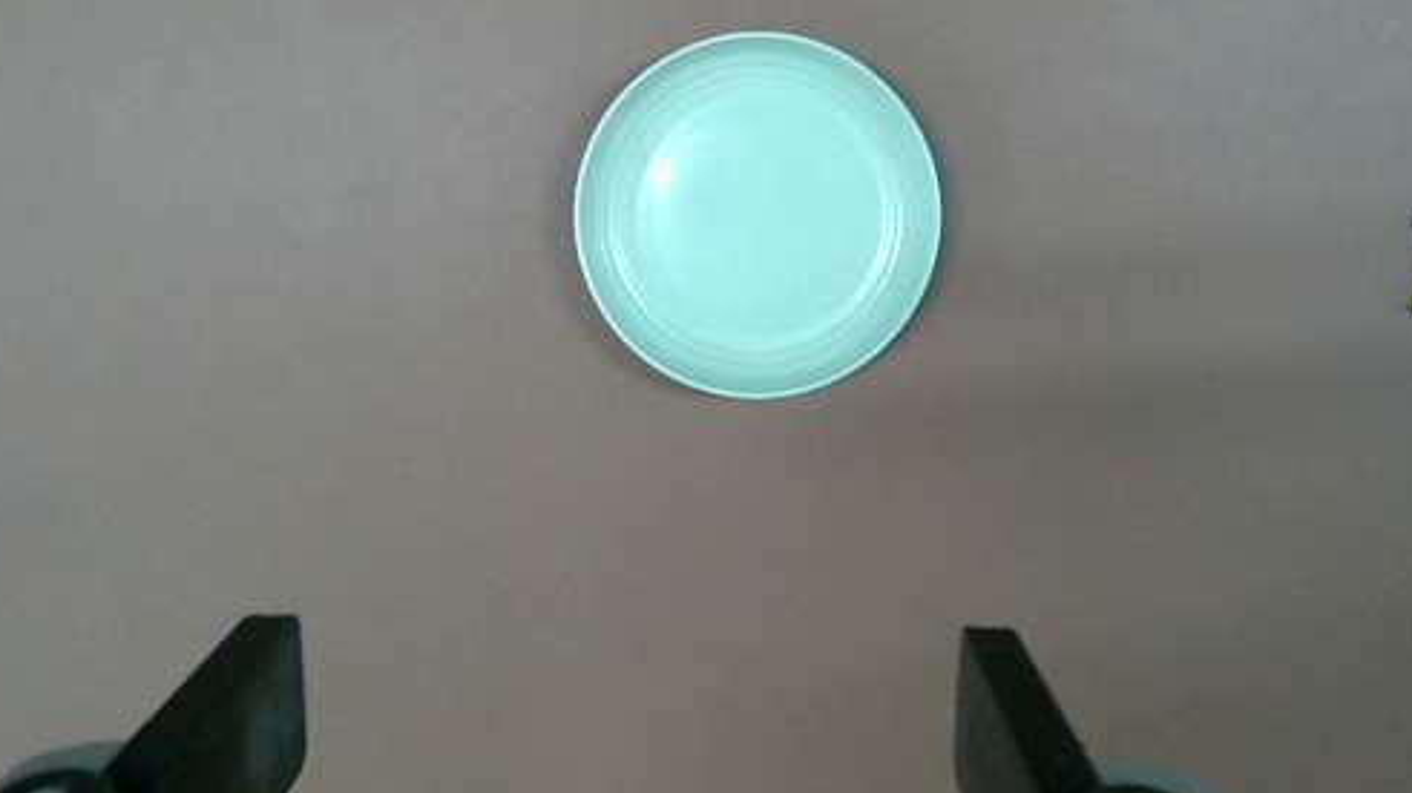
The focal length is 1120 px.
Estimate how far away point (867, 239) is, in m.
0.63
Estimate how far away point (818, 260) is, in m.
0.63
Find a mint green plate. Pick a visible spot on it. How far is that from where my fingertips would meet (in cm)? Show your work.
Where the fingertips would meet: pixel (632, 683), depth ≈ 16.4 cm
Mint green plate: pixel (760, 193), depth ≈ 62.6 cm
Ahead = object depth - fingertip depth = 62.6 - 16.4 = 46.2 cm
Right of the fingertips ≈ 4.3 cm
Down from the fingertips ≈ -10.0 cm
Distance = √(ahead² + right² + down²) = √(46.2² + 4.3² + (-10.0)²) = 47.5 cm
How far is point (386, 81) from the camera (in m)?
0.63
